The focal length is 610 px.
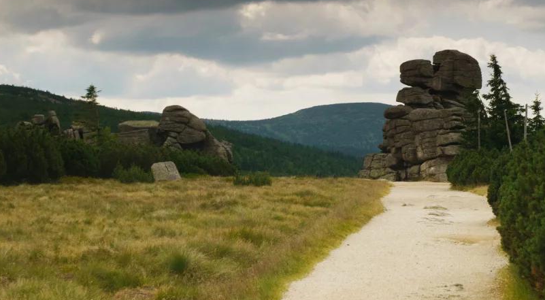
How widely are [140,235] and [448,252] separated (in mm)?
8875

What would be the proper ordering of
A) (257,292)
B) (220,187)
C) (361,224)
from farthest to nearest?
(220,187) > (361,224) > (257,292)

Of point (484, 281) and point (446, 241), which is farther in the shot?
point (446, 241)

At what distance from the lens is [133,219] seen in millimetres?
22444

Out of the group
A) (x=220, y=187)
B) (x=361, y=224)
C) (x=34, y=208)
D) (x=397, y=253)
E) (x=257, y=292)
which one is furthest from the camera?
(x=220, y=187)

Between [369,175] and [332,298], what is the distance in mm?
70160

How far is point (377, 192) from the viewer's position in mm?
38037

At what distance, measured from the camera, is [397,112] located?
7804 cm

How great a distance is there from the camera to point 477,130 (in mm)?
67284

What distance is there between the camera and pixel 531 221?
842 cm

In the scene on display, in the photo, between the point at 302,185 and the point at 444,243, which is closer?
the point at 444,243

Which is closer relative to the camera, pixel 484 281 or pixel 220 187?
pixel 484 281

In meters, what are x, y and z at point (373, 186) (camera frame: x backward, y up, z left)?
(-47.14, -2.85, -7.86)

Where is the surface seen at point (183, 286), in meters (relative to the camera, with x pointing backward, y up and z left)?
(-11.78, -2.60, 1.70)

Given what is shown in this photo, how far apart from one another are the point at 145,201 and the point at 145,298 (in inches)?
791

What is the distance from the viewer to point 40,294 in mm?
9305

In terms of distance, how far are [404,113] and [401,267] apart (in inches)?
2617

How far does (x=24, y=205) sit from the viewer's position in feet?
94.7

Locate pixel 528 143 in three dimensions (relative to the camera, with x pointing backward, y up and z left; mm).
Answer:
(-16058, 164, -6825)

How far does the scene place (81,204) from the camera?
1137 inches

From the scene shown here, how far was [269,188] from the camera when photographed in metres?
40.9

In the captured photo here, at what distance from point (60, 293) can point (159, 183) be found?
42.5 metres

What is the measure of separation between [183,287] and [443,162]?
2456 inches
